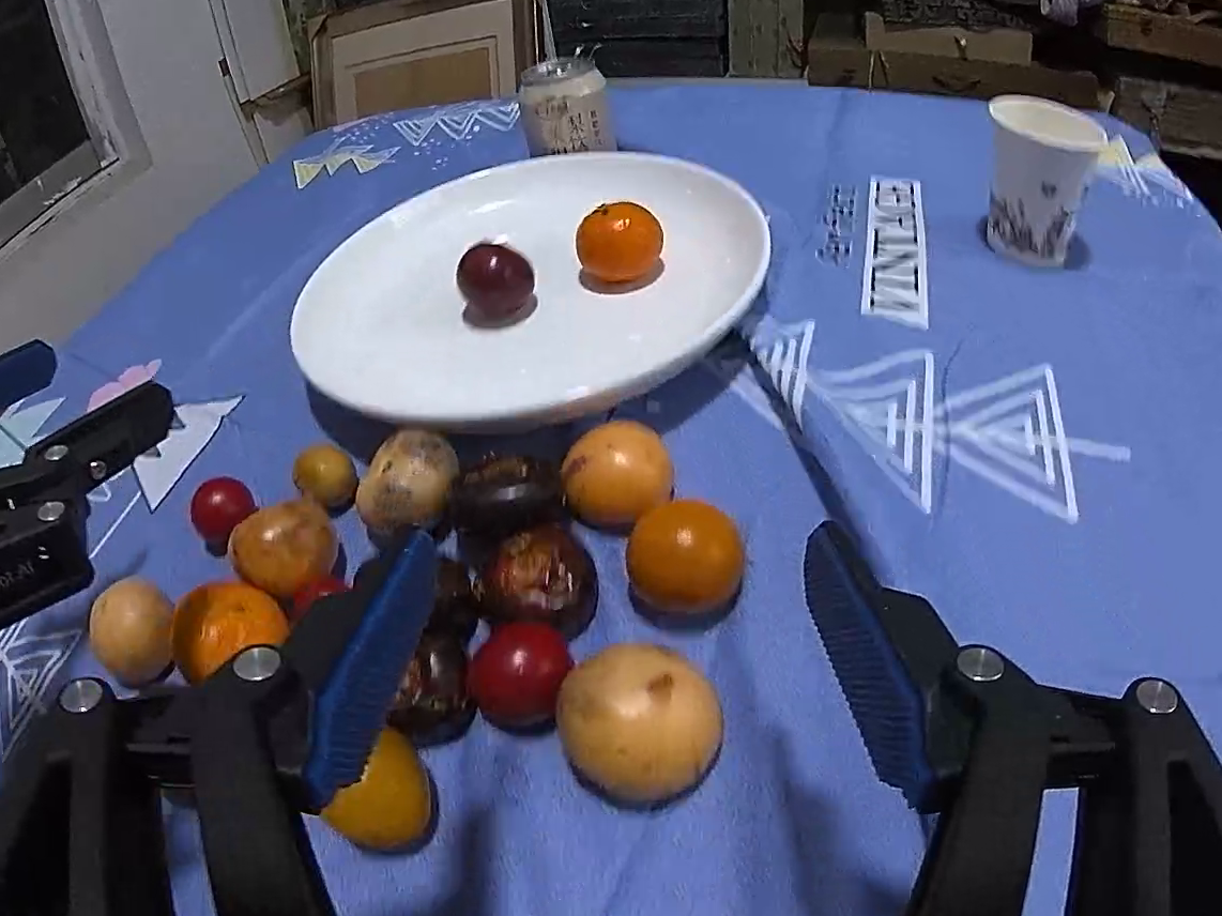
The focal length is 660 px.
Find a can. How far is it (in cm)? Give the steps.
Position in the image: (562, 94)
Endpoints: (521, 115), (607, 100)
Span in the image = sqrt((607 - 521)^2 + (115 - 100)^2) = 87 px
True span ≈ 6.0 cm
Distance from the camera = focal length * true span / span in the image = 660 * 6.0 / 87 = 45.5 cm
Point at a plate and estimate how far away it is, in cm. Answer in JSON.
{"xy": [383, 340], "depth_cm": 33.7}
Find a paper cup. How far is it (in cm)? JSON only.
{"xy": [1049, 147], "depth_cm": 27.0}
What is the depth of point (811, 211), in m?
0.394
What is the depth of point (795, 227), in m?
0.379
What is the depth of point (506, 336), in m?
0.327
